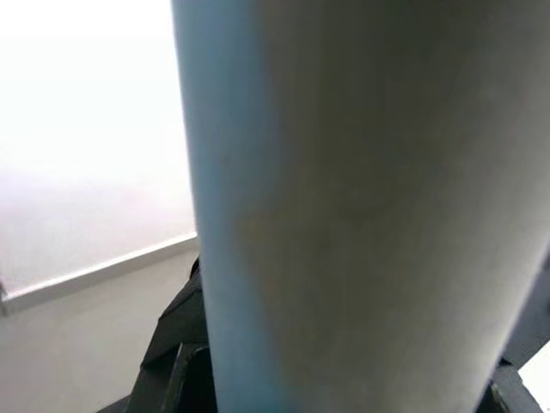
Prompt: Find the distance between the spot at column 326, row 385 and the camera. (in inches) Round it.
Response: 2 in.

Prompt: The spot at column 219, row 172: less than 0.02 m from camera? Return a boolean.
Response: False

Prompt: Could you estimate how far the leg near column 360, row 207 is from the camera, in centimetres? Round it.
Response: 4 cm.

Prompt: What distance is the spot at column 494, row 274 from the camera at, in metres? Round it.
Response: 0.05 m.

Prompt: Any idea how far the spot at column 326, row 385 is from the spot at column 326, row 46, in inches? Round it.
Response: 2 in.

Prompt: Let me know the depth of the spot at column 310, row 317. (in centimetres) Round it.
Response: 5 cm.

